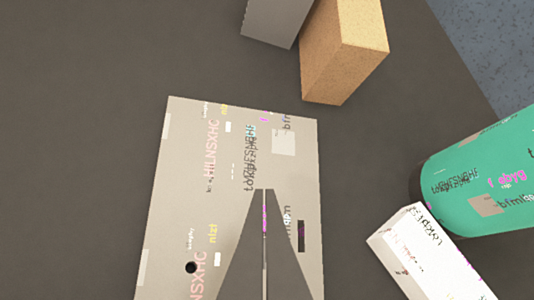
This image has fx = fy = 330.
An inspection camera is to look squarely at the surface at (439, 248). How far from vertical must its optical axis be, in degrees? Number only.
0
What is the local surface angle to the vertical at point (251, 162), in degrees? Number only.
90
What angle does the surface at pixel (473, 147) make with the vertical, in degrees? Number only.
0
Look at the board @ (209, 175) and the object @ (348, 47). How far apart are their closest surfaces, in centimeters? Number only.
2.3
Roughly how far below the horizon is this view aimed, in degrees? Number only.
62
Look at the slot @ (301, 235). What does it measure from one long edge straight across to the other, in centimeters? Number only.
0.5
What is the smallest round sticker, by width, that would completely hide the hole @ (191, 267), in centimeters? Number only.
0.7
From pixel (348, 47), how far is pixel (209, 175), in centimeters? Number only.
12.2
